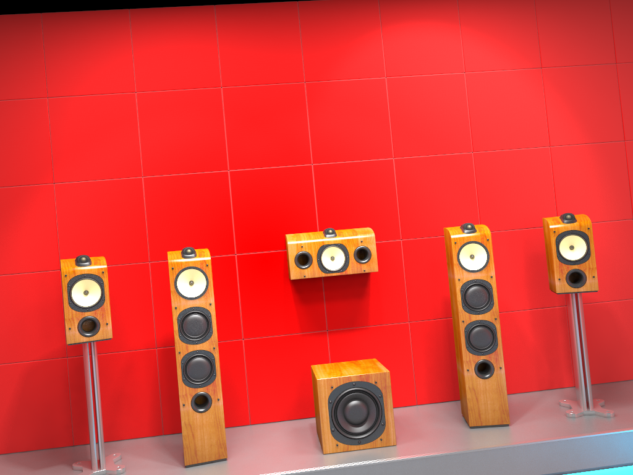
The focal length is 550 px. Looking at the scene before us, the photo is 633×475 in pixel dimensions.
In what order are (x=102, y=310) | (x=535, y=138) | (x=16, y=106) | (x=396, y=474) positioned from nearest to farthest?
(x=396, y=474) < (x=102, y=310) < (x=16, y=106) < (x=535, y=138)

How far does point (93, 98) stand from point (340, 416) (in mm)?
2260

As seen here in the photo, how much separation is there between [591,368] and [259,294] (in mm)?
2107

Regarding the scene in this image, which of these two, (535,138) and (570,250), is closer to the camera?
(570,250)

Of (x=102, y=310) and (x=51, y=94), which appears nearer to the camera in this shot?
(x=102, y=310)

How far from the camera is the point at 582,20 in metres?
3.49

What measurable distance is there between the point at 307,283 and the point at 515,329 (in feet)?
4.31

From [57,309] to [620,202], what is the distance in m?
3.47

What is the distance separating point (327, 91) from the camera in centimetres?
332

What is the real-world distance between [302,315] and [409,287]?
67 centimetres

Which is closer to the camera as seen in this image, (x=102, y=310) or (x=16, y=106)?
(x=102, y=310)

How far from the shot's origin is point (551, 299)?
11.1 ft

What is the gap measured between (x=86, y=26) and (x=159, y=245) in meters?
1.35

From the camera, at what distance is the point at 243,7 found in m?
3.30

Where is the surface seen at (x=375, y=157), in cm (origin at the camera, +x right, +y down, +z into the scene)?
(36, -49, 333)

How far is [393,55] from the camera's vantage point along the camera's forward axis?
337 centimetres

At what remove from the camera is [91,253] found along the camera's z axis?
316 centimetres

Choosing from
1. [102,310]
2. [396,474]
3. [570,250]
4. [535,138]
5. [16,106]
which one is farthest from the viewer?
[535,138]

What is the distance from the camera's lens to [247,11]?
330cm

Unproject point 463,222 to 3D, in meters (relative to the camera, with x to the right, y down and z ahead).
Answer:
(0.90, -0.09, 3.37)

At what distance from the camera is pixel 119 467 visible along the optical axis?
2.65 meters

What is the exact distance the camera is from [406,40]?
3379 mm

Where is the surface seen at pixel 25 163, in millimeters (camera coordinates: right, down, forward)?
(-1669, -424, 3146)
